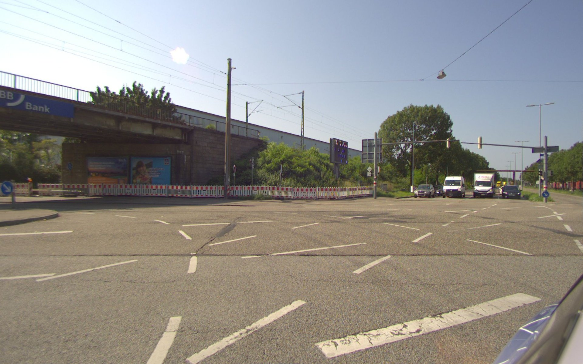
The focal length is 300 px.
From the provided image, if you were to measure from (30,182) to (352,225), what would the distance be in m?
28.6

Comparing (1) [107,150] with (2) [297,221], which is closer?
(2) [297,221]

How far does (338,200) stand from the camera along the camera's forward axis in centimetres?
2550

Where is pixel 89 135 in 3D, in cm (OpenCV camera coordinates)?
(-1781, -369, 2706)

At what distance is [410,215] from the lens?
1179 centimetres

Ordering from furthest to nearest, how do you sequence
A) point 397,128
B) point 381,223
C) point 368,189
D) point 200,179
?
1. point 397,128
2. point 368,189
3. point 200,179
4. point 381,223

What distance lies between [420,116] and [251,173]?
2710cm

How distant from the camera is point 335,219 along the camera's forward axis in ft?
34.6

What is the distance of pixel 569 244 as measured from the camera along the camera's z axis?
6.60 m

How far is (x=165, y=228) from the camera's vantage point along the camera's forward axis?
864 cm

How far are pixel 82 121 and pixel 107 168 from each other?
667 centimetres

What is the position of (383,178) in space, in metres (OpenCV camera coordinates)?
(16.13, 0.06, 50.39)

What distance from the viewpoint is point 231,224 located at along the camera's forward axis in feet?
30.5

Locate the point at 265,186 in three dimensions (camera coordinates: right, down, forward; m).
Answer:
(-1.93, 0.64, 26.33)

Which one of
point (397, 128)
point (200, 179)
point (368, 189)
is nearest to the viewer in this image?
point (200, 179)

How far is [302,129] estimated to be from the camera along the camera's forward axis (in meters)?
42.9

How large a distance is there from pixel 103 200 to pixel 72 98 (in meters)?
6.86

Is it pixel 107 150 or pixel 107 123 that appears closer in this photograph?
pixel 107 123

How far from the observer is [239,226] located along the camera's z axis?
9.15 meters

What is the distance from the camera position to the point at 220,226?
9189mm

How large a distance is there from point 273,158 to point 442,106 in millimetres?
27925

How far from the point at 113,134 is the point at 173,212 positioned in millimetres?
17236

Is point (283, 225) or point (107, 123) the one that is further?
point (107, 123)
